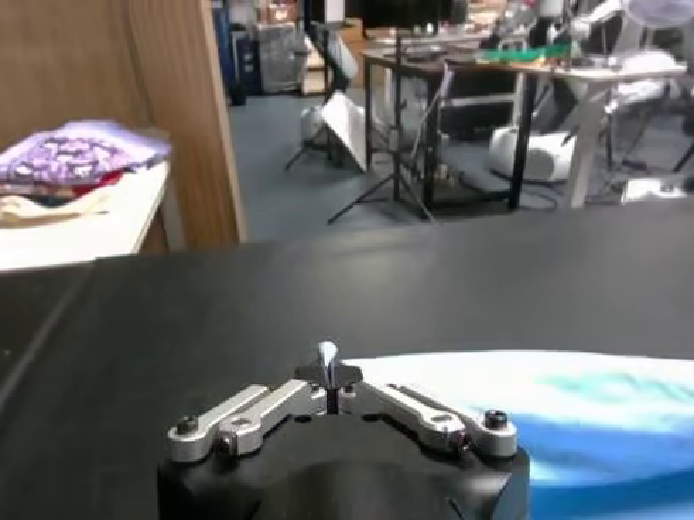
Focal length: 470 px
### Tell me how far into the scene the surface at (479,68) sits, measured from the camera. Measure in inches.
76.0 in

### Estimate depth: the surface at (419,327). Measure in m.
0.415 m

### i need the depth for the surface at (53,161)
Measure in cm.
67.4 cm

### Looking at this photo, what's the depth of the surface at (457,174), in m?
3.010 m

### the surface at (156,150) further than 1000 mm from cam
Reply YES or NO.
NO

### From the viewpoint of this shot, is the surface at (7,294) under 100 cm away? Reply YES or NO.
YES

